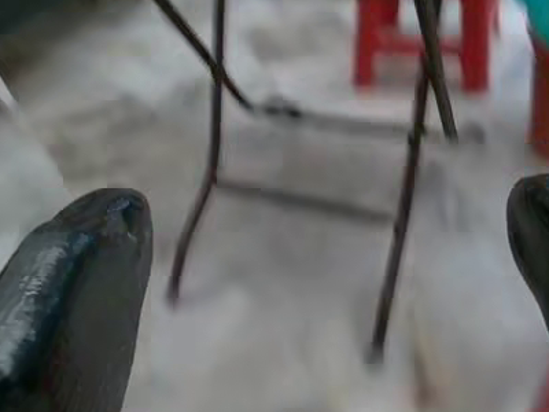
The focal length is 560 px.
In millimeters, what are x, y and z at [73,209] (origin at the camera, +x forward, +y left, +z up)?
(83, 30, -1)

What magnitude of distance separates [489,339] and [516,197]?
900mm

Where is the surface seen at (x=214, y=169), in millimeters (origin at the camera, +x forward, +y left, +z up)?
(1077, 115, 68)

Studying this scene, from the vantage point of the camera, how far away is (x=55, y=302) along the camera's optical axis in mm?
62

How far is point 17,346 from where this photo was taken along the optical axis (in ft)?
0.19

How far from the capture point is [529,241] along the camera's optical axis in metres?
0.09

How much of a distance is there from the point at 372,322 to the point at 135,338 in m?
0.92

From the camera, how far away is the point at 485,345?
2.979ft

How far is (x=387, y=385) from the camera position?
888 mm

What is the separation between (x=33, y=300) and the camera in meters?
0.06

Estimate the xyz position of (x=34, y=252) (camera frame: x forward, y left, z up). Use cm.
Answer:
(6.9, 3.0, -0.6)

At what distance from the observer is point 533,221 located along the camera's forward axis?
3.50 inches

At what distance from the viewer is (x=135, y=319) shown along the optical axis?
8.7cm

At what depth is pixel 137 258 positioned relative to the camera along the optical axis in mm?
87
